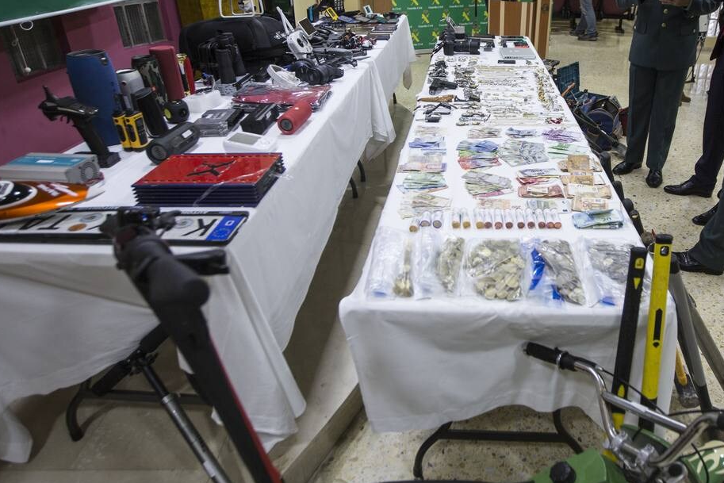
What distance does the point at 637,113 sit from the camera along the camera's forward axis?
9.53 feet

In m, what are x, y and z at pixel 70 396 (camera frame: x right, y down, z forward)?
(-1.00, 0.53, 1.92)

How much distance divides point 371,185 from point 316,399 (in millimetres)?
1826

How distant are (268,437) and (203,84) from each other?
1.78 metres

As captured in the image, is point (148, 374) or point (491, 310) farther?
point (148, 374)

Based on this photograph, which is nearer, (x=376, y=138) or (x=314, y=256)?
(x=314, y=256)

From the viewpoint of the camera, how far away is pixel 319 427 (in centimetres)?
164

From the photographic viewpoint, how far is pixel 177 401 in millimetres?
1405

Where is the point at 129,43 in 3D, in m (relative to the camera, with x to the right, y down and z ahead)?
(-1.58, -1.38, 3.53)

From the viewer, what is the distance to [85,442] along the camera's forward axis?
173 cm

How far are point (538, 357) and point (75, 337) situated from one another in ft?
3.86

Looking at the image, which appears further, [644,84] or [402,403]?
[644,84]

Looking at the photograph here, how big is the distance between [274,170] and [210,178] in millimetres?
182

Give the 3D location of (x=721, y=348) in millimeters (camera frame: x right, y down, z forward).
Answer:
(1405, 419, 1800)

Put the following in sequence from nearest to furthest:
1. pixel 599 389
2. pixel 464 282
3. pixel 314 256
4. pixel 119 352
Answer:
pixel 599 389, pixel 464 282, pixel 119 352, pixel 314 256

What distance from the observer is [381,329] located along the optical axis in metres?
1.19

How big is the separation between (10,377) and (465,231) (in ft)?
4.20

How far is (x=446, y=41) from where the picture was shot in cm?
356

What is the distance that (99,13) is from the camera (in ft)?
10.1

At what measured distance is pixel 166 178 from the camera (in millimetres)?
1470

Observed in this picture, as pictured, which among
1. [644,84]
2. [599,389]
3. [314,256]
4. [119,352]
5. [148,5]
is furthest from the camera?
[148,5]

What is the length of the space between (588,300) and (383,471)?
2.86 ft

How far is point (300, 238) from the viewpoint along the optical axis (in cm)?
163
